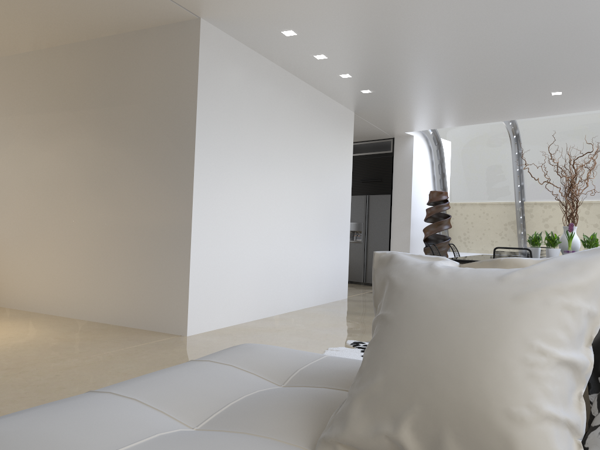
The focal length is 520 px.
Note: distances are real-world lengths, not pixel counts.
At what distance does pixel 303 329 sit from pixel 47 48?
4.14 meters

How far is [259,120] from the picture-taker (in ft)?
18.6

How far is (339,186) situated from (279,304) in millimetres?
2293

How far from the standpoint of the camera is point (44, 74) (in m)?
5.72

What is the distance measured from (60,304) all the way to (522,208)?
25.9ft

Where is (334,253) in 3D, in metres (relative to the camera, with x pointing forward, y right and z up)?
(7.60, 0.51, -0.42)

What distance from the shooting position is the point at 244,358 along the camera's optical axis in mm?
1909

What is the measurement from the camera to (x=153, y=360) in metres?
3.79

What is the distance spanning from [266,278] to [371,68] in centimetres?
269

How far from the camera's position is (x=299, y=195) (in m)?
6.56

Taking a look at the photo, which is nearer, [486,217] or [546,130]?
[546,130]

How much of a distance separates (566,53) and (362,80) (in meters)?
2.26

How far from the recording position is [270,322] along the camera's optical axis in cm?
560

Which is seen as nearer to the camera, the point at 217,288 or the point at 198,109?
the point at 198,109

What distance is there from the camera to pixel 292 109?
249 inches

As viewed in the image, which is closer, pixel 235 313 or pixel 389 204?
pixel 235 313

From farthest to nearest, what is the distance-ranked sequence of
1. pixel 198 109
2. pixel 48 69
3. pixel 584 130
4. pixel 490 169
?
pixel 490 169, pixel 584 130, pixel 48 69, pixel 198 109

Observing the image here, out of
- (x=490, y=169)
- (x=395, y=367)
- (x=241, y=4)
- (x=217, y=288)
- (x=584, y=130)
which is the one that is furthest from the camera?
(x=490, y=169)

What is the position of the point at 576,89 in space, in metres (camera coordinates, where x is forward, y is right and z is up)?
(6.47, 3.45, 1.69)

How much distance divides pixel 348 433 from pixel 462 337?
0.31m

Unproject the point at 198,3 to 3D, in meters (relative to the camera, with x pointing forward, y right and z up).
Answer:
(4.44, -0.87, 1.90)

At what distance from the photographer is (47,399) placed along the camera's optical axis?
285 centimetres

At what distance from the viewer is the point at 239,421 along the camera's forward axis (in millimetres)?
1337
